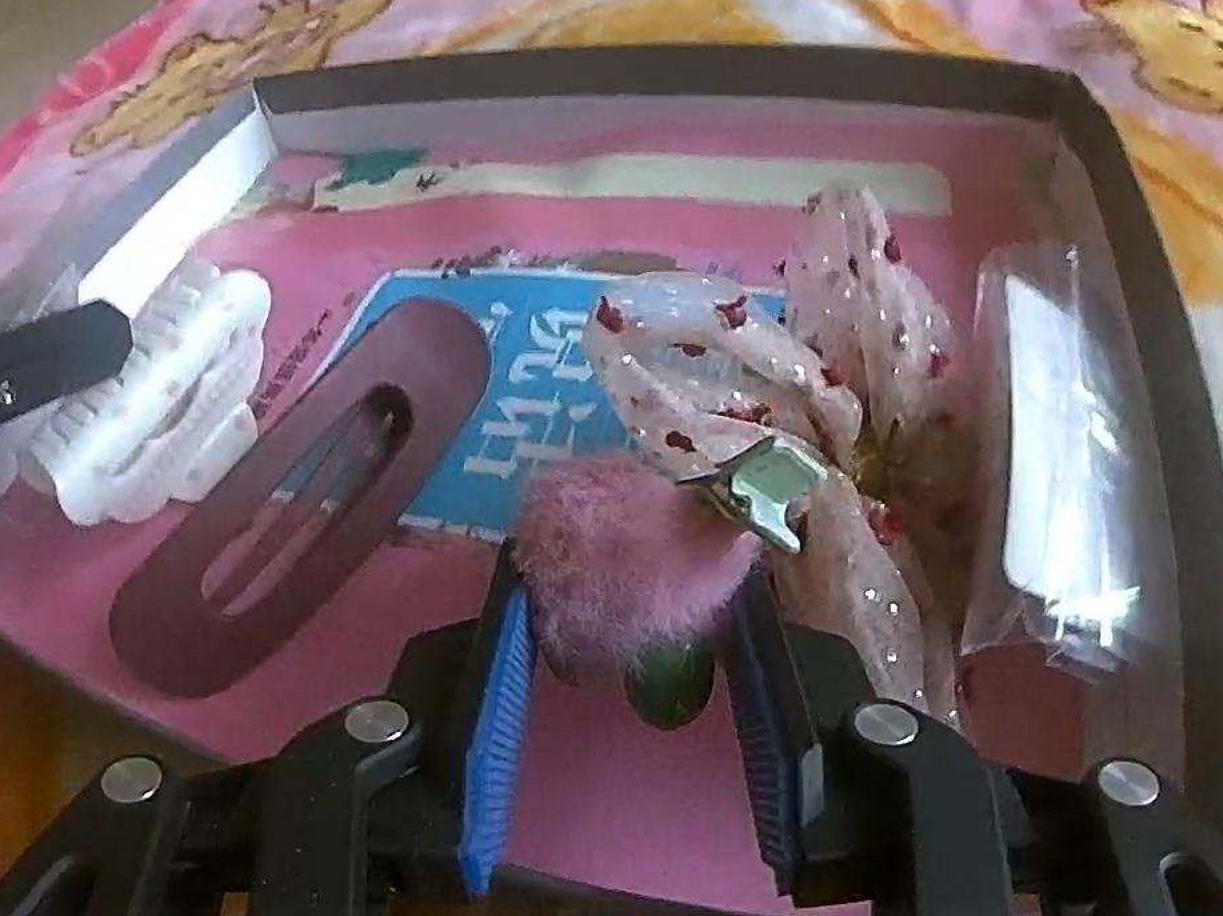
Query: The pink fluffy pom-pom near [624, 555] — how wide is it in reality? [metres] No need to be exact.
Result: 0.03 metres
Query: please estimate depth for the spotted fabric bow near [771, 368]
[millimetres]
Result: 126 millimetres
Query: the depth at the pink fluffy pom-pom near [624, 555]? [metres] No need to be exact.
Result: 0.10 metres
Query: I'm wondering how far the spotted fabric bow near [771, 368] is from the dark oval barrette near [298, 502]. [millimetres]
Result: 100 millimetres
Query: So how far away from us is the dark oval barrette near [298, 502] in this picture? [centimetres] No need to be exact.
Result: 16 centimetres
